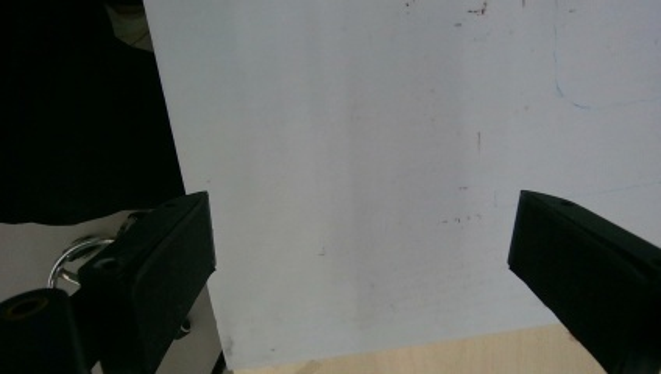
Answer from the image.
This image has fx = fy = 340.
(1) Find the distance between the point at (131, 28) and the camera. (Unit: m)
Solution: The camera is 0.558 m from the point at (131, 28).
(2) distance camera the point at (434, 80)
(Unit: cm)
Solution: Depth: 25.9 cm.
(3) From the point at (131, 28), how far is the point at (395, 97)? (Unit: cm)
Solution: It's about 51.9 cm.
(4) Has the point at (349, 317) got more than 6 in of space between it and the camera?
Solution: Yep
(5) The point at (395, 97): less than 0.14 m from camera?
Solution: Nope
